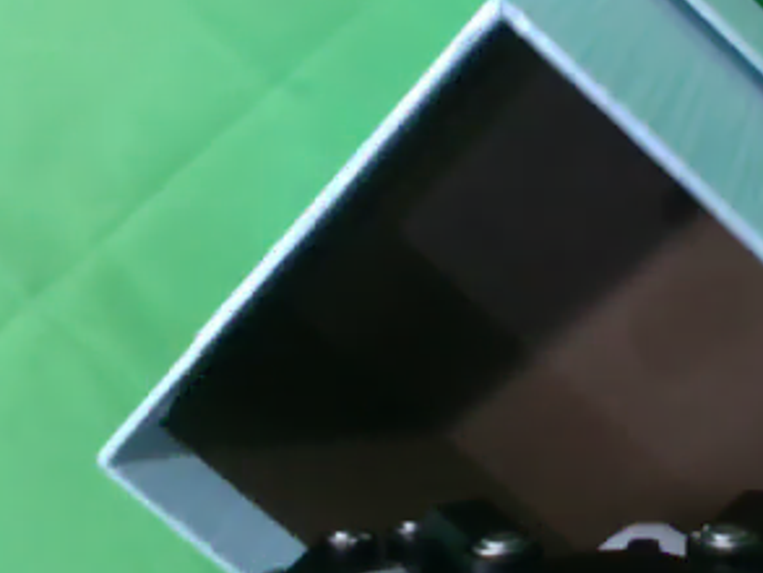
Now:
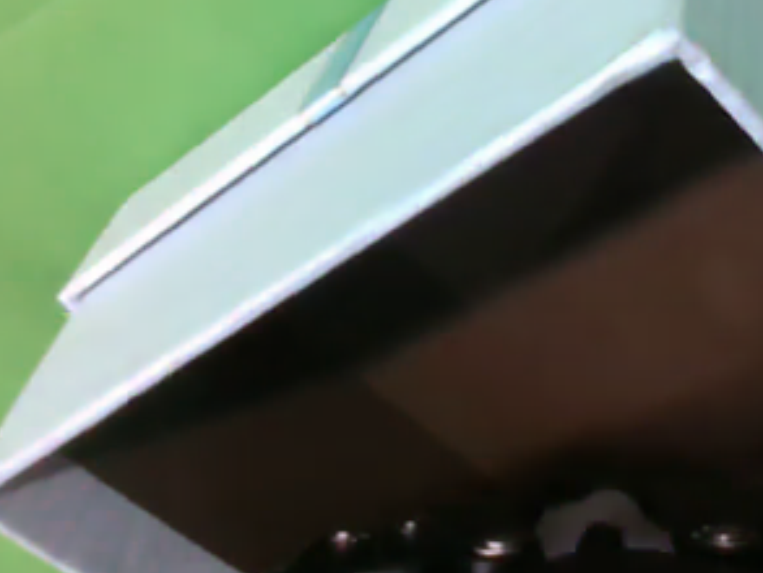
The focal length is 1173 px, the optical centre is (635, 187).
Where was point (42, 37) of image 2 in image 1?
[202, 172]
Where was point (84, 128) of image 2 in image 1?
[234, 239]
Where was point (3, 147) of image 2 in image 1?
[182, 258]
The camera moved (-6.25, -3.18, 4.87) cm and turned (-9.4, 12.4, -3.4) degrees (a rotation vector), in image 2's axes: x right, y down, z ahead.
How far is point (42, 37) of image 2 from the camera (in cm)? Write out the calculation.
Same point in image 1: (202, 172)
Lens distortion: small
With the camera's turn undone = (202, 172) rotated by (9.4, -12.4, 3.4) degrees = (-121, -74)
Parallax in x = -121 − 42 = -163 px
Pixels from centre = -121 − 635 = -756 px
Depth = (focal length × move right − pixels from centre × move ahead) / parallax = (1173 × (-6.25) − (-756) × 4.87) / (-163) = (-7331.25 − (-3681.72)) / (-163) = -3649.53 / (-163) = 22.4 cm
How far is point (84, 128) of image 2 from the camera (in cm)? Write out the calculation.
Same point in image 1: (234, 239)
Lens distortion: small
With the camera's turn undone = (234, 239) rotated by (9.4, -12.4, 3.4) degrees = (-79, 5)
Parallax in x = -79 − 84 = -163 px
Pixels from centre = -79 − 635 = -714 px
Depth = (focal length × move right − pixels from centre × move ahead) / parallax = (1173 × (-6.25) − (-714) × 4.87) / (-163) = (-7331.25 − (-3477.18)) / (-163) = -3854.07 / (-163) = 23.6 cm
